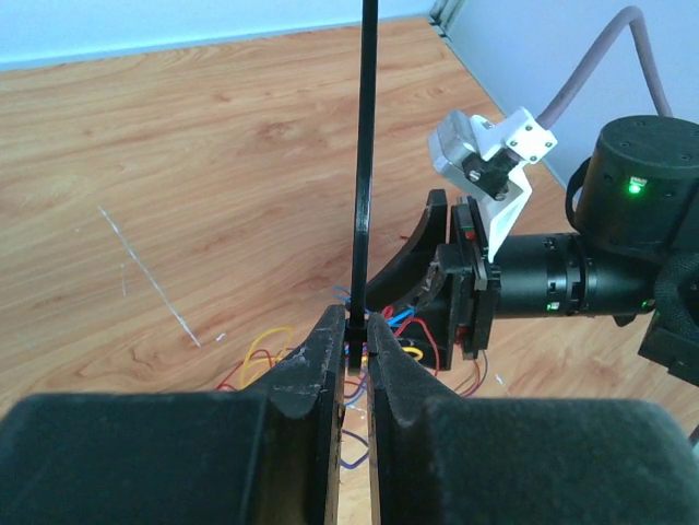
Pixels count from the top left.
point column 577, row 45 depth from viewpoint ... 607 millimeters
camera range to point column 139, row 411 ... 33 millimeters
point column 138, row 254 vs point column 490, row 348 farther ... point column 490, row 348
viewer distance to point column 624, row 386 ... 499 millimeters
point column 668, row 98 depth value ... 540 millimeters
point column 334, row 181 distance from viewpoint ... 502 millimeters
